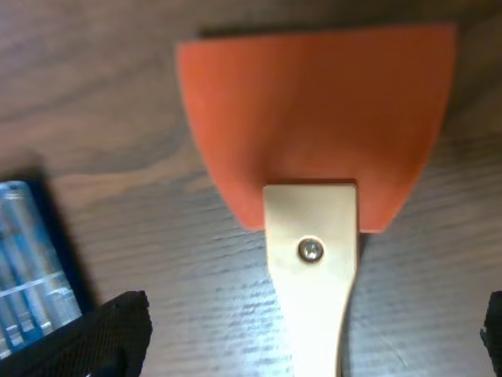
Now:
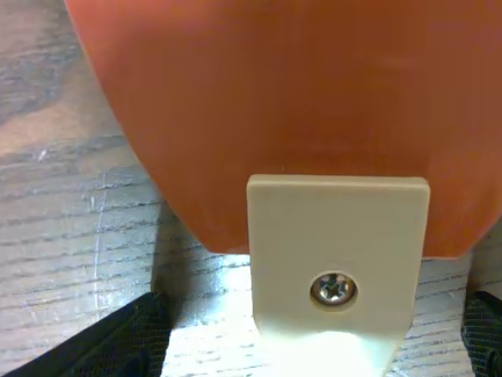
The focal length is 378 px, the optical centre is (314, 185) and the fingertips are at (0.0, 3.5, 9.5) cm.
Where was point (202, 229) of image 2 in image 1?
[242, 214]
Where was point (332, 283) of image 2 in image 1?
[309, 245]
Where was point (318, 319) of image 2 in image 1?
[303, 270]
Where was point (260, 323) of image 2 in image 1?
[272, 271]
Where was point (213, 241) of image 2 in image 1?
[248, 221]
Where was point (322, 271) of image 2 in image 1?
[303, 236]
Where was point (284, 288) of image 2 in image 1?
[284, 248]
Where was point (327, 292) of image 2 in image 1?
[307, 252]
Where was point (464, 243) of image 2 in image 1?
[382, 222]
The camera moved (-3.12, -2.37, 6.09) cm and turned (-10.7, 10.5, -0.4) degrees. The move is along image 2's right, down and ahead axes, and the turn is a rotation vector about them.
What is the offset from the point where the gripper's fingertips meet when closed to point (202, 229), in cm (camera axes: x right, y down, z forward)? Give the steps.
Same point in image 1: (242, 214)
Lens distortion: small
With the camera's turn undone = (242, 214) rotated by (10.7, -10.5, 0.4) degrees = (166, 142)
Parallax in y = 142 - 229 = -87 px
Pixels from centre = 142 - 185 = -43 px
Depth = (focal length · move down - pixels from centre · move ahead) / parallax = (378 · (-2.37) - (-43) · 6.09) / (-87) = (-895.86 - (-261.87)) / (-87) = -633.99 / (-87) = 7.3 cm
Right of the camera = (x - centre x) · depth / focal length = (202 - 314) · 7.3 / 378 = -2.2 cm
Down from the camera = (y - centre y) · depth / focal length = (229 - 185) · 7.3 / 378 = 0.8 cm
From the fingertips = (right, down, depth) - fingertips = (-2.2, 0.8, 7.3) - (0.0, 3.5, 9.5) = (-2.2, -2.7, -2.2) cm
Is that point where the fingertips would close? no
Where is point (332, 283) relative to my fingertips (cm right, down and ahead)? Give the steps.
Same point in image 1: (309, 245)
Lens distortion: small
With the camera's turn undone = (309, 245) rotated by (10.7, -10.5, 0.4) degrees = (239, 174)
Parallax in y = 174 - 283 = -109 px
Pixels from centre = 174 - 185 = -11 px
Depth = (focal length · move down - pixels from centre · move ahead) / parallax = (378 · (-2.37) - (-11) · 6.09) / (-109) = (-895.86 - (-66.99)) / (-109) = -828.87 / (-109) = 7.6 cm
Right of the camera = (x - centre x) · depth / focal length = (332 - 314) · 7.6 / 378 = 0.4 cm
Down from the camera = (y - centre y) · depth / focal length = (283 - 185) · 7.6 / 378 = 2.0 cm
From the fingertips = (right, down, depth) - fingertips = (0.4, 2.0, 7.6) - (0.0, 3.5, 9.5) = (0.4, -1.5, -1.9) cm
Is that point where the fingertips would close? no
